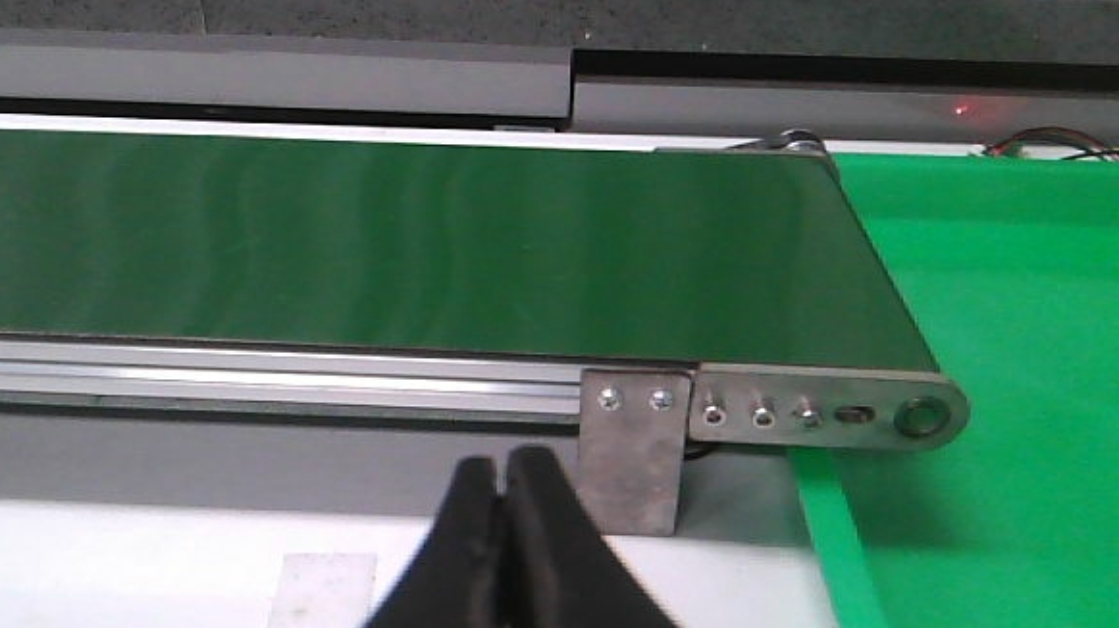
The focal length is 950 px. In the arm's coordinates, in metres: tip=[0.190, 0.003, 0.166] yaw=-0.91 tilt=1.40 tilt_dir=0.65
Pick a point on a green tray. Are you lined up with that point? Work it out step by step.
Green tray: pixel (965, 465)
Where the gripper would land if it went straight down: below the image
Offset right in the image ≈ 0.172 m
Offset up in the image ≈ 0.182 m
Image right, in the arm's axes = (cos(yaw), sin(yaw)) = (cos(-0.91), sin(-0.91)) = (0.614, -0.790)
Image up, in the arm's axes = (-sin(yaw), cos(yaw)) = (0.790, 0.614)
Move = offset right × image right + offset up × image up = 0.172 × (0.614, -0.790) + 0.182 × (0.790, 0.614) = (0.249, -0.024) m
New position = tip + move = (0.190, 0.003) + (0.249, -0.024) = (0.439, -0.021) m
Length of the move = √(0.249² + (-0.024)²) = 0.250 m
Lined up (within 0.02 m)? 0.250 ≥ 0.02, so no
